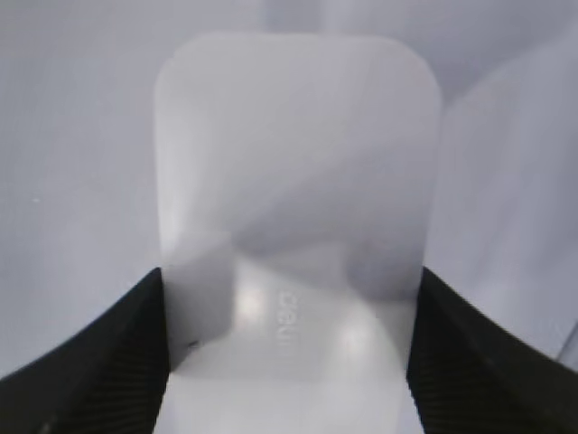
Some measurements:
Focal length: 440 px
Prompt: Let me check the distance from the white board at (298,145) to the spot at (128,170). Round it.
Response: Approximately 11 cm.

Prompt: In this picture, how far from the camera is the eraser at (299,180)? Round it.
Response: Approximately 10 cm.

Prompt: The spot at (128,170) or the white board at (298,145), which one's closer?
Response: The white board at (298,145).

Prompt: Which has the larger depth value, the spot at (42,214) or the spot at (219,99)?
Response: The spot at (42,214).

